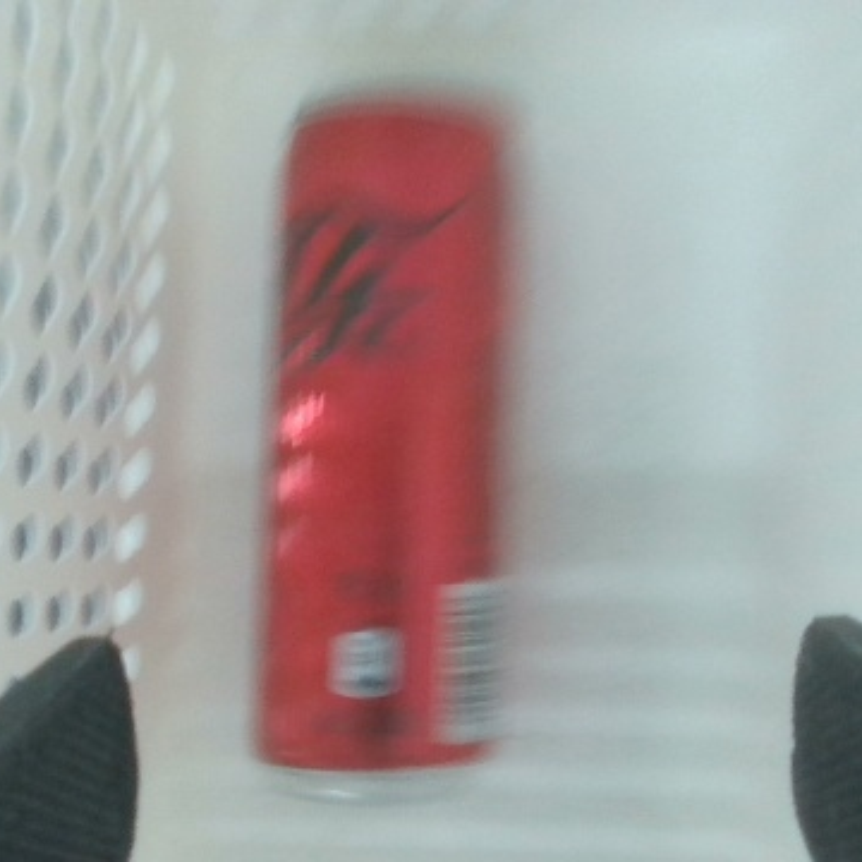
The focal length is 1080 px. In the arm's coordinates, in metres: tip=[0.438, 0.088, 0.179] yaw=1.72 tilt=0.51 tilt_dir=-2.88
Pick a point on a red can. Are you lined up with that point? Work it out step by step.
Red can: at (384, 432)
Going straight down, the gripper lands at: (491, 637)
Error right in the image ~ -0.018 m
Error up in the image ~ 0.040 m
Image right, in the arm's axes = (cos(yaw), sin(yaw)) = (cos(1.72), sin(1.72)) = (-0.149, 0.989)
Image up, in the arm's axes = (-sin(yaw), cos(yaw)) = (-0.989, -0.149)
Move = error right * image right + error up * image up = -0.018 * (-0.149, 0.989) + 0.040 * (-0.989, -0.149) = (-0.037, -0.024) m
Target = tip + move = (0.438, 0.088) + (-0.037, -0.024) = (0.401, 0.064) m
Length of the move = sqrt((-0.037)**2 + (-0.024)**2) = 0.044 m
Lined up (within 0.02 m)? 0.044 >= 0.02, so no
